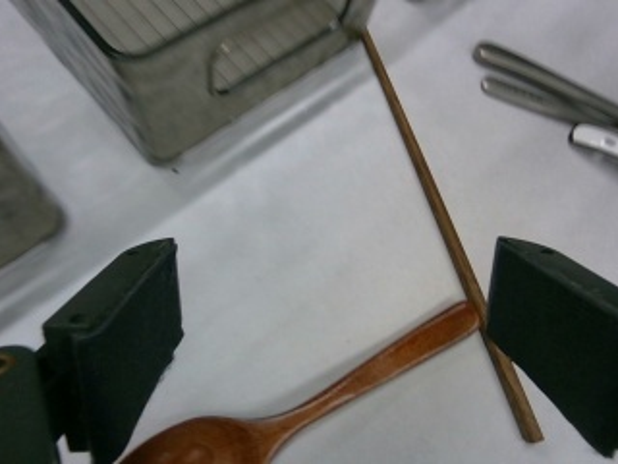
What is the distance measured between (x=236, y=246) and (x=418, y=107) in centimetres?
13.5

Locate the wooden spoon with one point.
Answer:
(298,414)

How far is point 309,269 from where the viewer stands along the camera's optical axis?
0.20 metres

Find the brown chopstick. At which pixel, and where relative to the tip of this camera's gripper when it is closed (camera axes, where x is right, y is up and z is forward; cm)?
(447, 227), offset (6.4, 1.0, 10.6)

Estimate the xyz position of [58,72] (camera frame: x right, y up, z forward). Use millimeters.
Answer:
(-129, 82, 213)

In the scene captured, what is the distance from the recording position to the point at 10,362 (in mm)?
61

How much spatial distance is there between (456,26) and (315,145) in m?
0.14

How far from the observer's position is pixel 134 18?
230 millimetres

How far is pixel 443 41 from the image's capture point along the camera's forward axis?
26.8cm

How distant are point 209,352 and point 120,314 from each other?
0.388 feet

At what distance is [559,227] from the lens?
23.6 centimetres

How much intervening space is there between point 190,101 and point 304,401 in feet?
0.45

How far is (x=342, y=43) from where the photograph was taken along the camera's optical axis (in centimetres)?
23.6

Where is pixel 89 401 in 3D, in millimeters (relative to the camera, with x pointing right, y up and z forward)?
(-34, -26, 64)

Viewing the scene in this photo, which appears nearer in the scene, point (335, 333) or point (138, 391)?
point (138, 391)

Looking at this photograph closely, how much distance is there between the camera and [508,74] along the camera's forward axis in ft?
0.87

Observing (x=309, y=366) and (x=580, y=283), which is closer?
(x=580, y=283)

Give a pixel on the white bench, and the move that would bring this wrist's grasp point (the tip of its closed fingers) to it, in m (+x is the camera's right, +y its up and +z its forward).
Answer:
[298, 223], offset (-0.013, 0.012, 0.095)

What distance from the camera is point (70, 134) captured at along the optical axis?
203mm

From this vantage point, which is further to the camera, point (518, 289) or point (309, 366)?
point (309, 366)
